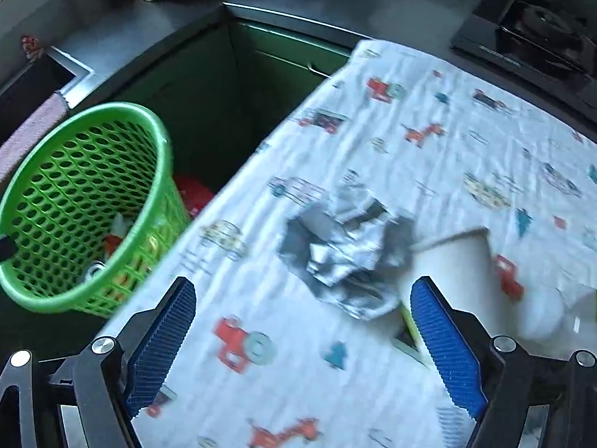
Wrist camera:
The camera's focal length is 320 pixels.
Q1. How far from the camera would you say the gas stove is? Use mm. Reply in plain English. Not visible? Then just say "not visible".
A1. The camera is 407 mm from the gas stove.

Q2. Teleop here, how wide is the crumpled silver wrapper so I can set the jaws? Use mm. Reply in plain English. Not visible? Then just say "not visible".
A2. Roughly 73 mm.

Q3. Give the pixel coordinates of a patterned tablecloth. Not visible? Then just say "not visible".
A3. <406, 134>

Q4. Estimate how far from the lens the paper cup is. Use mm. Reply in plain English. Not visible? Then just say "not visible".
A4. Roughly 157 mm from the viewpoint.

